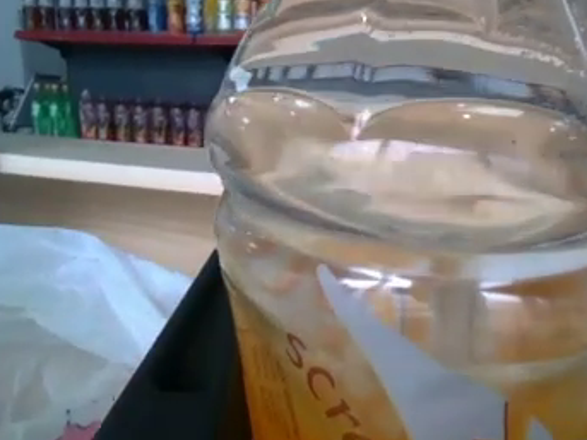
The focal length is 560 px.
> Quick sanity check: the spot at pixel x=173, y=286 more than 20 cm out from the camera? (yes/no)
Yes.
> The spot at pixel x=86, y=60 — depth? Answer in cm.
207.3 cm.
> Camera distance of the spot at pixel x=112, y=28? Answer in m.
1.855 m.
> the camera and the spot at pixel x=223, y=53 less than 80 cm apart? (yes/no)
No.
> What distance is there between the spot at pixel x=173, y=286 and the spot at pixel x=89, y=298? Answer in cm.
5.7 cm.
